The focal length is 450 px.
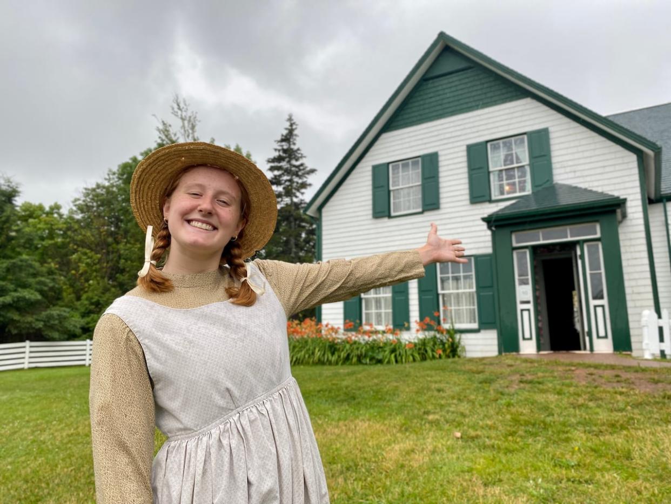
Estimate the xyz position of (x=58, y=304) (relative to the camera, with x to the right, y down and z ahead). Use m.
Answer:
(-12.94, 2.46, 20.86)

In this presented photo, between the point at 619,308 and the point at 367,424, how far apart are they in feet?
21.8

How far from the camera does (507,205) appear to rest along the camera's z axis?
10.4 m

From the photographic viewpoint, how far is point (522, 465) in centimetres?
342

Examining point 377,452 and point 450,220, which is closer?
point 377,452

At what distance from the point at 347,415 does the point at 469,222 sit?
23.1 ft

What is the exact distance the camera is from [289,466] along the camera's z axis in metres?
1.39

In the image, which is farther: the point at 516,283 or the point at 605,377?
the point at 516,283

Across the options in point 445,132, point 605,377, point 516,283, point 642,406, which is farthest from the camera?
point 445,132

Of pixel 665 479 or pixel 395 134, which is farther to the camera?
pixel 395 134

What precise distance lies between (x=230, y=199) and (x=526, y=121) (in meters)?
10.6

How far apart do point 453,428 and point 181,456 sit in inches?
147

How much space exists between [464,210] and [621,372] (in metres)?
5.51

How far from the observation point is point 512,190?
10.6m

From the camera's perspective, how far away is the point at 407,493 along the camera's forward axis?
3111 millimetres

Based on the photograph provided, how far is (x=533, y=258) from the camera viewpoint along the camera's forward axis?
9773 millimetres

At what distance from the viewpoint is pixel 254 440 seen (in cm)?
134

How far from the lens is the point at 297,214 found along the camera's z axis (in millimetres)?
29719

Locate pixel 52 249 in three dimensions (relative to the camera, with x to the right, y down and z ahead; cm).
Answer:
(-1954, -20, 3077)

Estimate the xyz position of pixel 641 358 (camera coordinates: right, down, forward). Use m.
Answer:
(5.43, 1.90, 7.94)

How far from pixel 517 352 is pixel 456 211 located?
3679 mm

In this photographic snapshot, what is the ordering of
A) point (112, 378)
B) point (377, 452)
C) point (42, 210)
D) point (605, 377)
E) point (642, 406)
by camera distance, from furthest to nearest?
point (42, 210) → point (605, 377) → point (642, 406) → point (377, 452) → point (112, 378)

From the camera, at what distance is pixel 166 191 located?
1.72m
